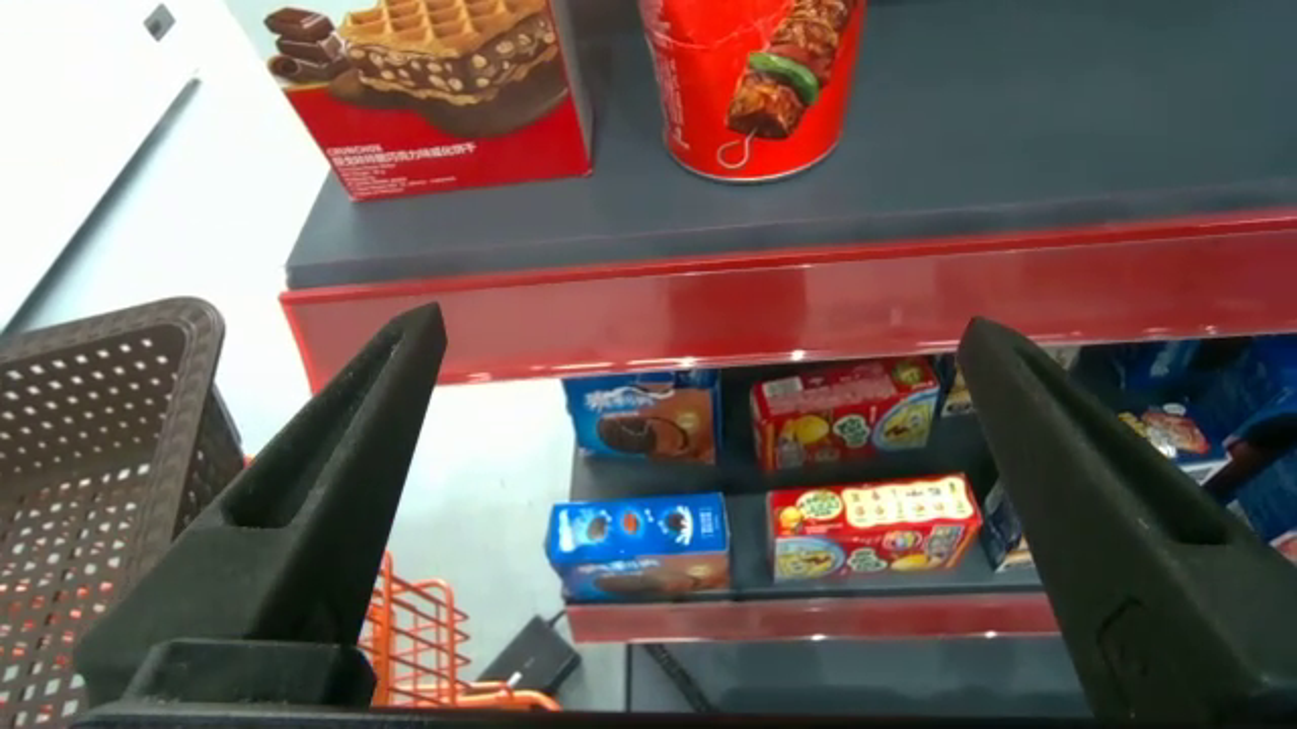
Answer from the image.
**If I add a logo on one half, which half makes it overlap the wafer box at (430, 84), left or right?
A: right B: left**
B

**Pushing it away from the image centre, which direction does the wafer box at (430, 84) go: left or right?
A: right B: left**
B

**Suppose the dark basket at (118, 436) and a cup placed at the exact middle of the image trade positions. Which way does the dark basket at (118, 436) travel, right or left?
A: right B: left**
A

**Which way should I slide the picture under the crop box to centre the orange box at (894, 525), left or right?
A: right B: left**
B

